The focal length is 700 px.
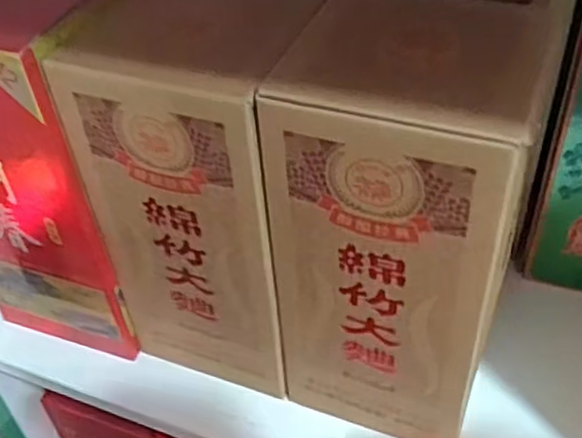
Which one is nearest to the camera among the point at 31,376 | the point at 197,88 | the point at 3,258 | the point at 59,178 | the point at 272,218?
the point at 197,88

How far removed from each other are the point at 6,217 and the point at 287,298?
0.207 meters

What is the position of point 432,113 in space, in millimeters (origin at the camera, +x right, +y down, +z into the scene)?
(65, -48, 323)

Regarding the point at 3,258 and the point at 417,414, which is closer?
the point at 417,414

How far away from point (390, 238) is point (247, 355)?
18.8 cm

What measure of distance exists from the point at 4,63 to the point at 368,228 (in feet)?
0.699

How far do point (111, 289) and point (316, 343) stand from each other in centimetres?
15.6

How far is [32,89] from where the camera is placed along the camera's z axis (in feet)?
1.244

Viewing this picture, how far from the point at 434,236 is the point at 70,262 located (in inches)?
10.45

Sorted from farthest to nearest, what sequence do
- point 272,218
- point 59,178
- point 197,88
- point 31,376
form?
point 31,376 > point 59,178 > point 272,218 > point 197,88

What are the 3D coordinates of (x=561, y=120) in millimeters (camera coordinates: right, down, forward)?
(187, -68, 491)

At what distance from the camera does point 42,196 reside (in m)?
0.453

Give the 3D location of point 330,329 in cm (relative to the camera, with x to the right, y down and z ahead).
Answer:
(2.5, 7.0, 44.2)

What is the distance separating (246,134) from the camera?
35.7 cm

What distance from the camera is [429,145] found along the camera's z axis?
318mm

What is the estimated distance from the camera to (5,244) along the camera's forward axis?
0.508 meters

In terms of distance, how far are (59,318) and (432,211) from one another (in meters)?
0.342

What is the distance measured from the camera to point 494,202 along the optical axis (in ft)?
1.066

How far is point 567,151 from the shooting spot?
501mm

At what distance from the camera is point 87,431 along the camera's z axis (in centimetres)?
67.4

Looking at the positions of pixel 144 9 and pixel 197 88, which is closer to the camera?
pixel 197 88

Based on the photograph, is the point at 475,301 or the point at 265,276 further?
the point at 265,276

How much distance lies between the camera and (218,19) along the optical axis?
0.414m
